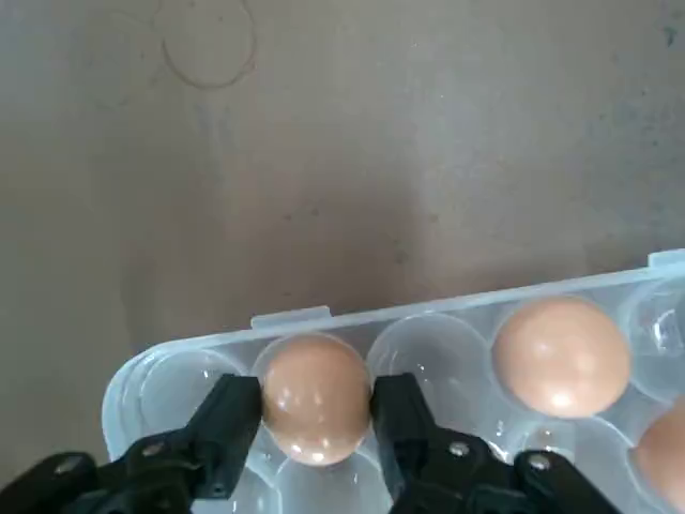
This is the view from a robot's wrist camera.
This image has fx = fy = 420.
Seen from the camera, the spot at pixel (219, 194) lies further off than the spot at pixel (594, 327) by about 50 millimetres.
The camera sees the spot at pixel (665, 162) at a depth of 168 millimetres.
Measured from the camera, the spot at pixel (412, 253) is 181 millimetres away.
Taking depth into account, the spot at pixel (594, 327) and the spot at pixel (412, 253) are 74 millimetres apart.
